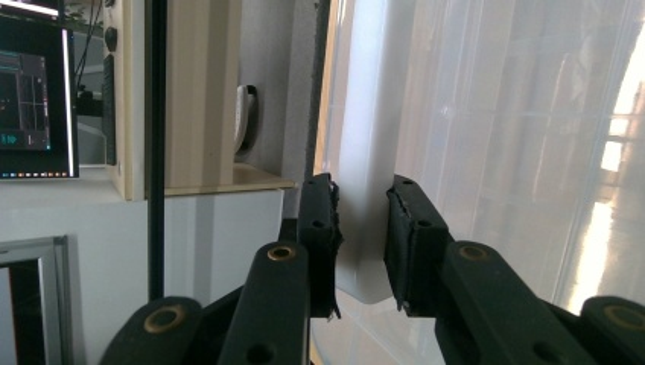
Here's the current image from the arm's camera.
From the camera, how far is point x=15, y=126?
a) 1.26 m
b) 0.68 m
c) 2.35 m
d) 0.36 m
a
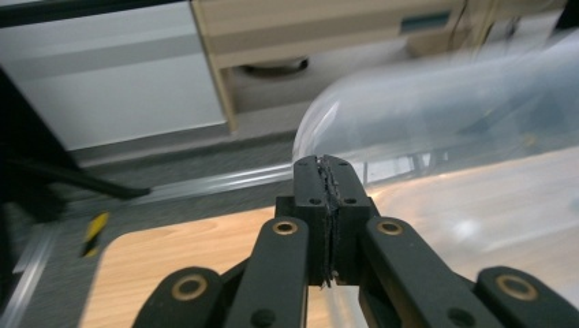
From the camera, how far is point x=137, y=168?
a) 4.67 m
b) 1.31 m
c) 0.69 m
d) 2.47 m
b
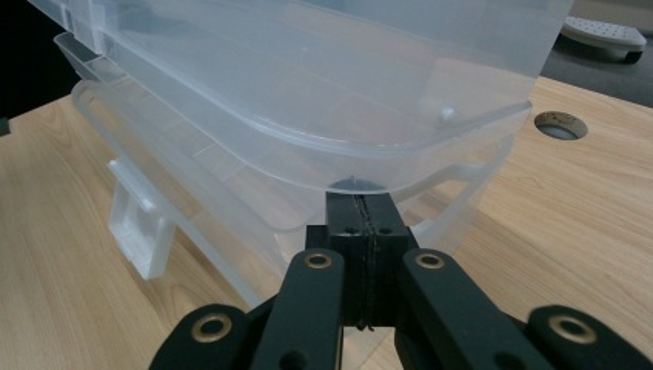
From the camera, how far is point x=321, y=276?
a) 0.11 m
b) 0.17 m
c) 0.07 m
c
